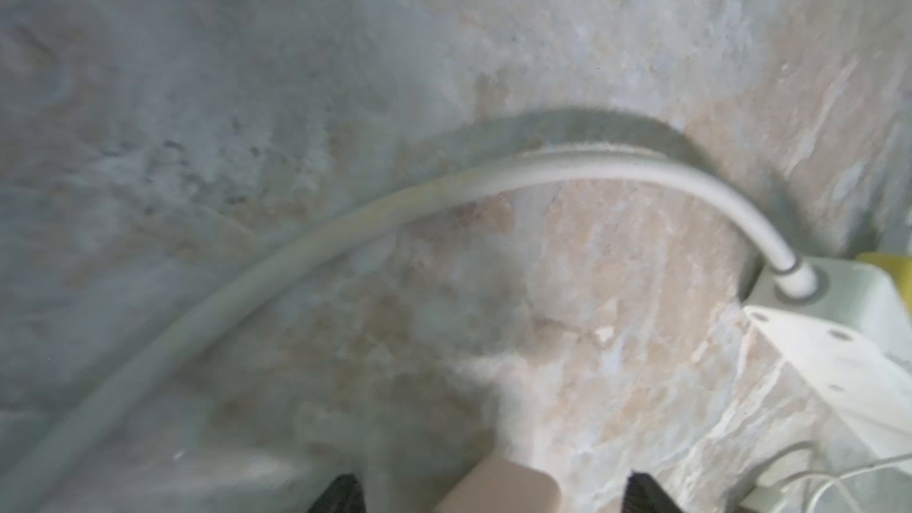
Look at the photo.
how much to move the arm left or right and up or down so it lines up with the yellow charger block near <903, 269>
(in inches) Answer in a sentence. The planar move that aligns the end effector with the yellow charger block near <903, 269> is 7.9 inches to the right and 0.2 inches up.
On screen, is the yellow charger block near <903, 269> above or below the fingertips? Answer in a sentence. The yellow charger block near <903, 269> appears above the fingertips in the image.
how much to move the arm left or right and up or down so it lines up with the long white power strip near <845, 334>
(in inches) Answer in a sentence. The planar move that aligns the end effector with the long white power strip near <845, 334> is 5.0 inches to the right and 0.2 inches up.
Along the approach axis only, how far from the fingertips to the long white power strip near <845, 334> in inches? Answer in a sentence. The remaining forward travel before the fingers are even with the long white power strip near <845, 334> is 2.1 inches.
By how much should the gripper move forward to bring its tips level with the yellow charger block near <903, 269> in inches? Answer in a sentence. The forward offset of the yellow charger block near <903, 269> from the gripper's fingertips along the gripper's axis is 4.2 inches.
